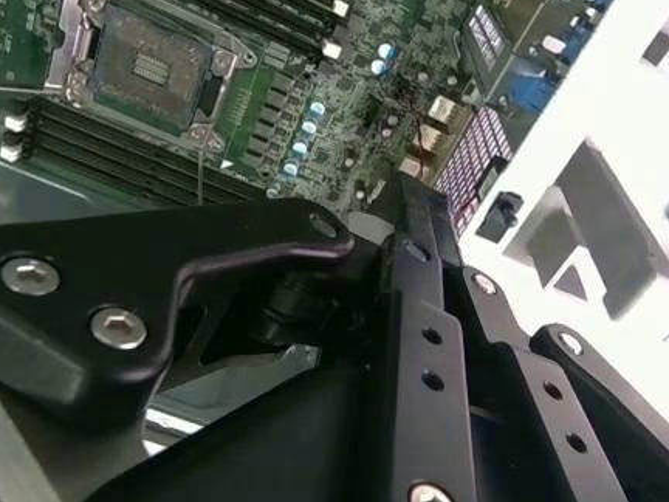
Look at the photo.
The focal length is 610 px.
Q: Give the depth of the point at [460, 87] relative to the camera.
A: 32.5 centimeters
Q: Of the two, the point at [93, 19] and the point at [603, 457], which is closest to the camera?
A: the point at [603, 457]
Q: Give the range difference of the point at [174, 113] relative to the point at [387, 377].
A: 27.3 centimeters
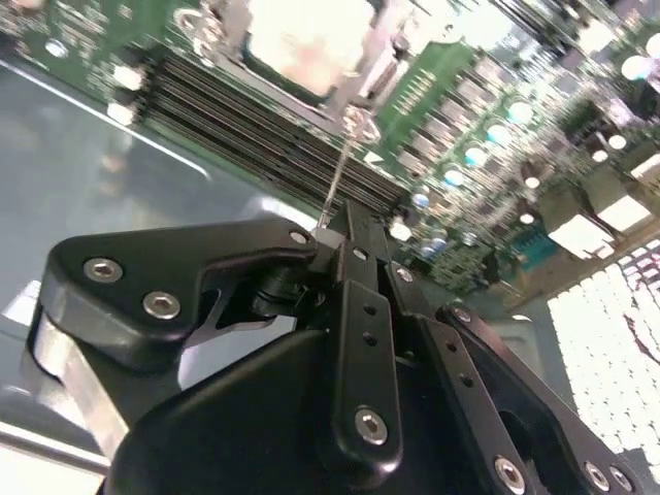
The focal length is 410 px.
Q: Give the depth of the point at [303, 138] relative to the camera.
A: 20.5 centimeters
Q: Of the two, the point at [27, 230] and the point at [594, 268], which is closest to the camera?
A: the point at [27, 230]
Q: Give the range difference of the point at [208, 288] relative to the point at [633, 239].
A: -9.1 centimeters
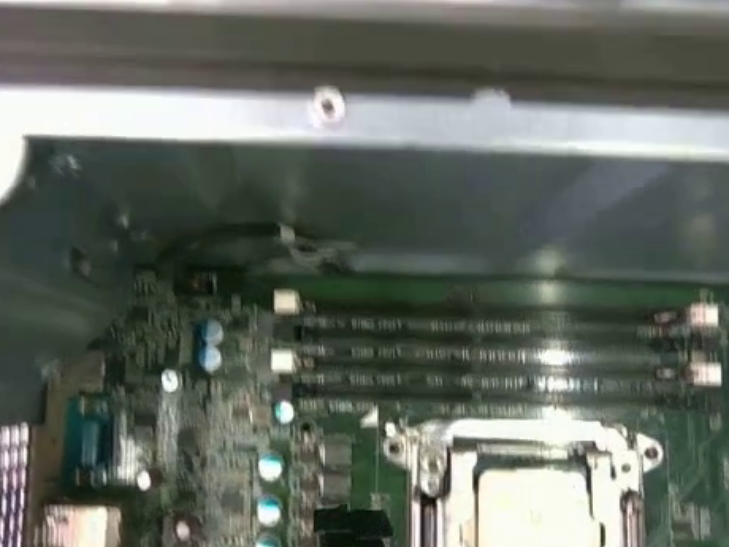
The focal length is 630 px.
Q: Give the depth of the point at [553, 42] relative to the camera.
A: 9.1 centimeters
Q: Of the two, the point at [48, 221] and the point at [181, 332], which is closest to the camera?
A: the point at [48, 221]
